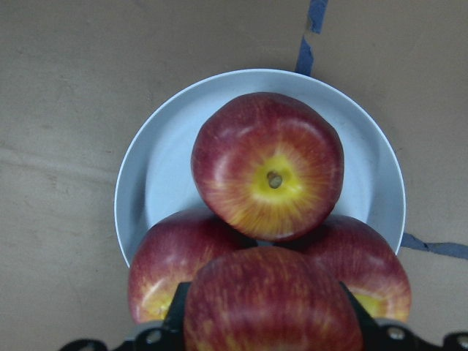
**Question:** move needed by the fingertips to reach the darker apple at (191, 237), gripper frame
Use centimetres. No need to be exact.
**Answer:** 4 cm left, then 2 cm up, then 2 cm forward

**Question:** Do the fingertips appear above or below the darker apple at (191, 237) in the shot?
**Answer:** below

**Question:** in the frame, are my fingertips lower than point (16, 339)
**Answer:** no

